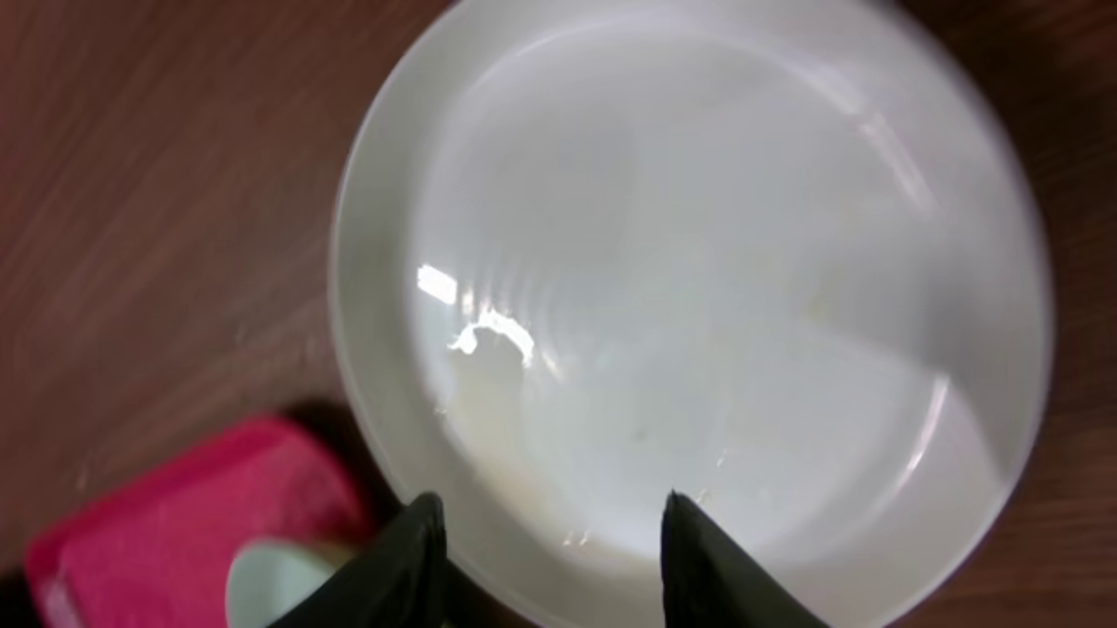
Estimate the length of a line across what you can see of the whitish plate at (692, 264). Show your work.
True size ≈ 19.2 cm
Edge pixels: (334, 314), (1049, 314)
Size in pixels = 1049 - 334 = 715 px
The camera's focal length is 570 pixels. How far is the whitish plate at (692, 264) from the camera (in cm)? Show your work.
Depth = focal length * true size / size in pixels = 570 * 19.2 / 715 = 15.3 cm
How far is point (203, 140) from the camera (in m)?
0.237
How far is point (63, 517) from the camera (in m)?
0.389
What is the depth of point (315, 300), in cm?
22.3
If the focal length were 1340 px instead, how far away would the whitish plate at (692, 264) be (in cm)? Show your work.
Depth = focal length * true size / size in pixels = 1340 * 19.2 / 715 = 36.0 cm
